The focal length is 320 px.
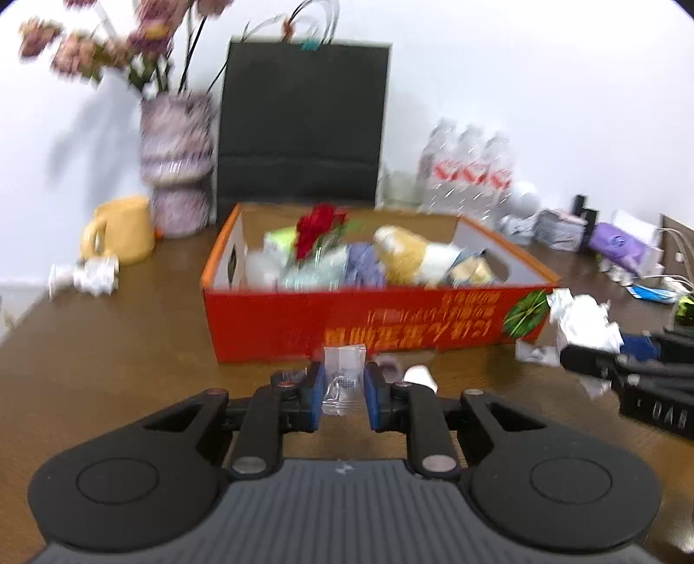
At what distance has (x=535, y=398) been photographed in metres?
0.24

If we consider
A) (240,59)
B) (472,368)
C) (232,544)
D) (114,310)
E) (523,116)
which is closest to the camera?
(232,544)

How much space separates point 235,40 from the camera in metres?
0.36

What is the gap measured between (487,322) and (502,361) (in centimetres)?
4.2

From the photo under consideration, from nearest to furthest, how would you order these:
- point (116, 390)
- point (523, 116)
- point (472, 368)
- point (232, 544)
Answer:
point (232, 544), point (116, 390), point (472, 368), point (523, 116)

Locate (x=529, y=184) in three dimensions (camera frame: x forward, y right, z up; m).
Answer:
(0.602, 0.403, 0.234)

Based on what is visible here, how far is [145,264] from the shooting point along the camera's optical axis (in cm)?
40.1

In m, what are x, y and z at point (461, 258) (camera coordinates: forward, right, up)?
(0.356, 0.132, 0.037)

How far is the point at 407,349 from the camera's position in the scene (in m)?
0.28

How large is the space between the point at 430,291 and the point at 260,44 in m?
0.45

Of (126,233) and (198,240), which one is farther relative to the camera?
(198,240)

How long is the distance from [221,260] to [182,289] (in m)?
0.12

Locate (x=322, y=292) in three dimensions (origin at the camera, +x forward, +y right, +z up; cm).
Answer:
(22.9, -1.6, -0.1)

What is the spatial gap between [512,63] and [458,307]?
62.4 centimetres

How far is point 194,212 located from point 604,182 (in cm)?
101.7

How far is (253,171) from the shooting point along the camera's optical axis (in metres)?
0.47

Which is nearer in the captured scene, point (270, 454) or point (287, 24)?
point (270, 454)

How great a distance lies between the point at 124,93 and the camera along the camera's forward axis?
1.469 ft

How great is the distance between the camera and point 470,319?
0.27 metres

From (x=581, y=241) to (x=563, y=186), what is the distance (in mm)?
145

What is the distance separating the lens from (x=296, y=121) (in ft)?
1.45

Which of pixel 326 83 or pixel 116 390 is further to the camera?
pixel 326 83

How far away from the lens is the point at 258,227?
1.398ft
